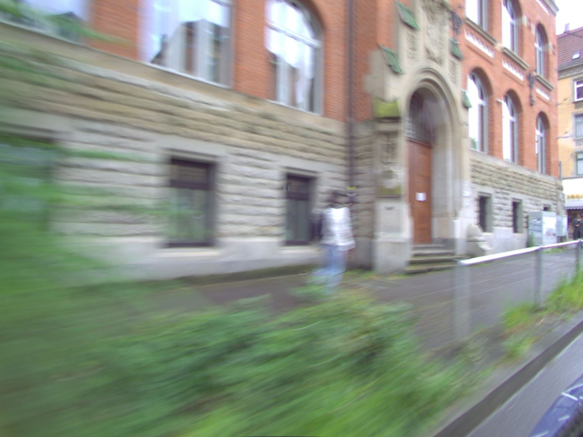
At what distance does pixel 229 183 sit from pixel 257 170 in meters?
0.72

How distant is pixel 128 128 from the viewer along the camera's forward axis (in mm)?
6004

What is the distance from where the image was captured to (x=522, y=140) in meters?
15.6

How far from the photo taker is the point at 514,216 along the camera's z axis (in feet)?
49.6

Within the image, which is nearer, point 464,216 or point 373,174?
point 373,174

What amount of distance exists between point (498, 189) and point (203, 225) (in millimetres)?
11174

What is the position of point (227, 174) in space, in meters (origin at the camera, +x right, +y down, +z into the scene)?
(-1.29, -0.86, 7.25)

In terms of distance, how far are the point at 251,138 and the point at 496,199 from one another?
9.95m

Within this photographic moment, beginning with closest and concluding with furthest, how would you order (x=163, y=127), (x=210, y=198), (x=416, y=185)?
1. (x=163, y=127)
2. (x=210, y=198)
3. (x=416, y=185)

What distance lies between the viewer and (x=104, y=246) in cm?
573

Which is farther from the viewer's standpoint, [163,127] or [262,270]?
[262,270]

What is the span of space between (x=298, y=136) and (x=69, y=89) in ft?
20.7

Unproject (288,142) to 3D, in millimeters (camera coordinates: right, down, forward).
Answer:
(-87, -1660, 8231)

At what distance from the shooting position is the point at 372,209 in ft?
29.8

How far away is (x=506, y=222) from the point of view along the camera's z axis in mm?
13693

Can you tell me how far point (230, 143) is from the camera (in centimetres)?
730

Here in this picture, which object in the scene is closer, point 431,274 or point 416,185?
point 431,274

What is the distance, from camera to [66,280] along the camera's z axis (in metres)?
5.36

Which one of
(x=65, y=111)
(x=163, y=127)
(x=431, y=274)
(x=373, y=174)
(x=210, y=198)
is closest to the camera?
(x=65, y=111)

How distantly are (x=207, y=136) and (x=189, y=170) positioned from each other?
1.88 meters

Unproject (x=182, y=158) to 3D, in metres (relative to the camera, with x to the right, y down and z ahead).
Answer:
(-2.10, -1.12, 6.91)

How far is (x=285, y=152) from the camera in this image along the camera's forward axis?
825cm

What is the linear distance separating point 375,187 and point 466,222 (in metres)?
4.19
